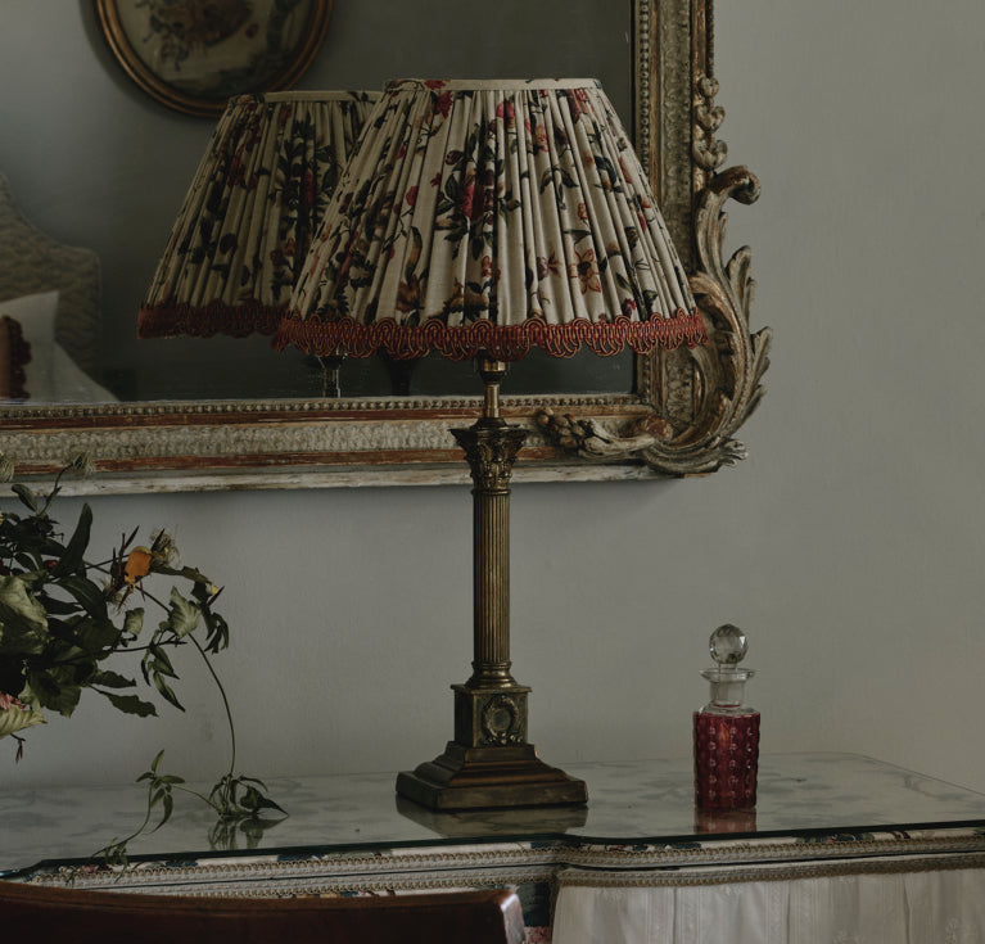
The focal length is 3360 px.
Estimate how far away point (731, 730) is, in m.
2.872
